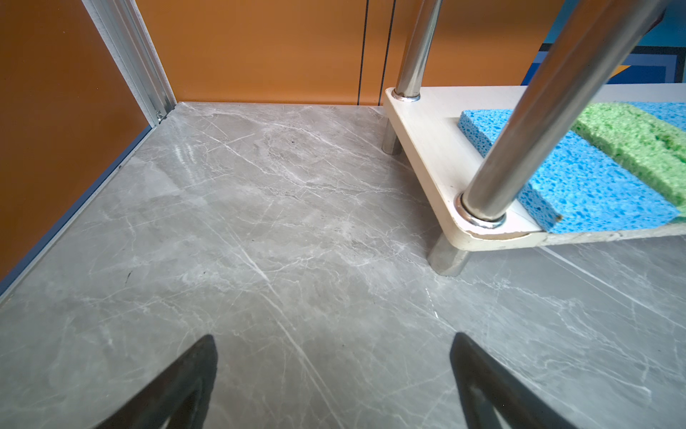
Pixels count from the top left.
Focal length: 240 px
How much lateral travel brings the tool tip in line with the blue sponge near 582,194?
It comes to 15.1 cm to the right.
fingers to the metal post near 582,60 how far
It measures 13.4 cm.
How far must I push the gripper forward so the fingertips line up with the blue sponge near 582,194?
The blue sponge near 582,194: 7.0 cm.
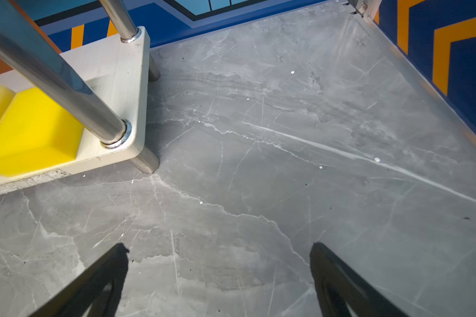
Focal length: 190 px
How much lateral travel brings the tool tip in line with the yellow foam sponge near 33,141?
It comes to 15.0 cm to the left.
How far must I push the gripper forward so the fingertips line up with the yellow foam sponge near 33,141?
The yellow foam sponge near 33,141: 7.8 cm.
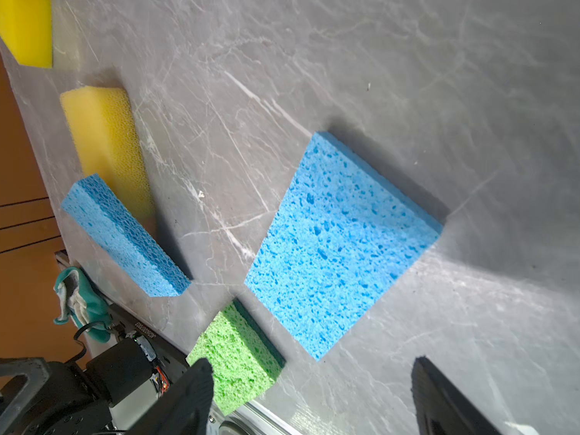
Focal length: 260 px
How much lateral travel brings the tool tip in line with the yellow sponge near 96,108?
It comes to 17.5 cm to the left.
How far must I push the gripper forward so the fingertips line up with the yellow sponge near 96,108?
The yellow sponge near 96,108: 17.1 cm.
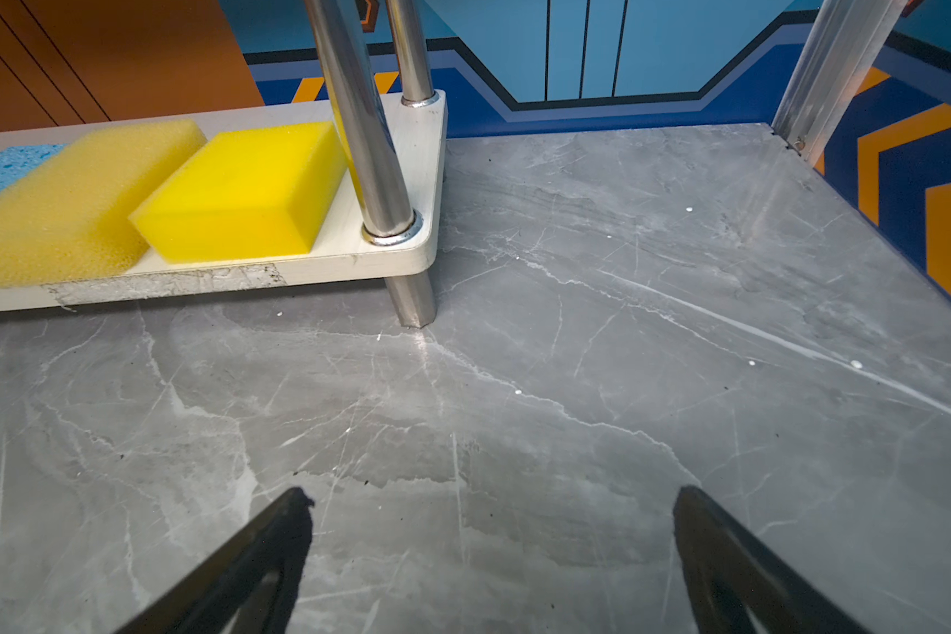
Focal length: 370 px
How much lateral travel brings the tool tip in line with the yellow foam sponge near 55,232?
It comes to 19.2 cm to the left.
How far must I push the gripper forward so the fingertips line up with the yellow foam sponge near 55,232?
The yellow foam sponge near 55,232: 9.9 cm.
